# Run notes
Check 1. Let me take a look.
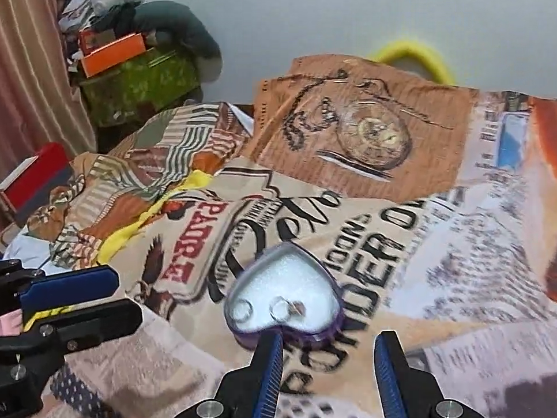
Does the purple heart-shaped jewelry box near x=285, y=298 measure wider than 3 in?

Yes

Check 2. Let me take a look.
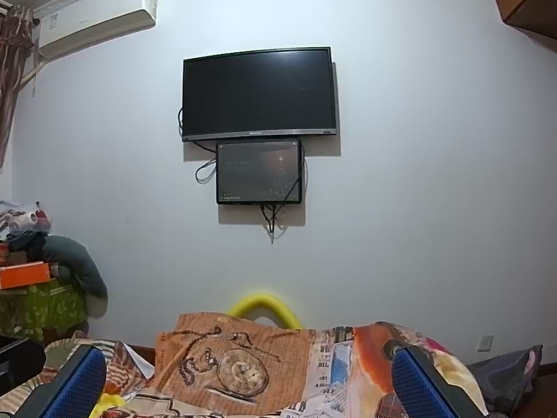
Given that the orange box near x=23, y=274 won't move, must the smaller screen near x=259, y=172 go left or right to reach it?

Left

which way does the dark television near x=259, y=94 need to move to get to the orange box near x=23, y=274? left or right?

Left

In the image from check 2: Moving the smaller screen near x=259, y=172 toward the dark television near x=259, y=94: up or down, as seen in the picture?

Up

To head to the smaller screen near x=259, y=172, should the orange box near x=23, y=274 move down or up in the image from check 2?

Up

